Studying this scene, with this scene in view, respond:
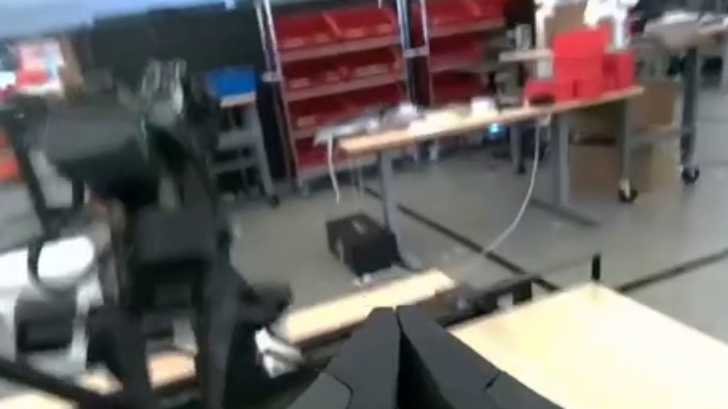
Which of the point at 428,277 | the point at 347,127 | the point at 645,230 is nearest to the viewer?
the point at 428,277

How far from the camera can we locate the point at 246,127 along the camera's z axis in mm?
4322

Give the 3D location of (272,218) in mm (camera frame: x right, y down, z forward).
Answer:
(-734, 111, 4084)

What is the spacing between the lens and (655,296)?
7.890 feet

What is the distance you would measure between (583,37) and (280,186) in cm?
266.7

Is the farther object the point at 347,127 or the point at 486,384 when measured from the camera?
the point at 347,127

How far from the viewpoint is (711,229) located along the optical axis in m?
2.945

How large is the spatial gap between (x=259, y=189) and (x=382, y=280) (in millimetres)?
2069

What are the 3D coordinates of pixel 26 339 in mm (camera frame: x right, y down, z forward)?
(-218, 87, 316)

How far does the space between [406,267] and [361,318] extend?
216.3 cm

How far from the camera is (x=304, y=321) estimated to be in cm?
80.8

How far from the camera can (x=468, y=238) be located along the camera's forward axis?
320.4 centimetres

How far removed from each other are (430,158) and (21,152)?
3.653m

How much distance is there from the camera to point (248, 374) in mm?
648

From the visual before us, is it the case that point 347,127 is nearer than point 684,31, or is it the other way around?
point 347,127

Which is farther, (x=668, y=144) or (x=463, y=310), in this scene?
(x=668, y=144)

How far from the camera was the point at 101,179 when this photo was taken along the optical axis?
33.9 cm

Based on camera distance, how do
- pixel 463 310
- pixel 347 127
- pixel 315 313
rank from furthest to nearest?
pixel 347 127 → pixel 315 313 → pixel 463 310

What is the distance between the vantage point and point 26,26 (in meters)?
4.155

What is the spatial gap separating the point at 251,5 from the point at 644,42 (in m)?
2.870

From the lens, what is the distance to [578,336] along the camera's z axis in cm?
44.7

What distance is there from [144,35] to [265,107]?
1.089 meters

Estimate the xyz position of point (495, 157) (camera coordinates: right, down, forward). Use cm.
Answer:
(121.8, -43.1, 489.2)
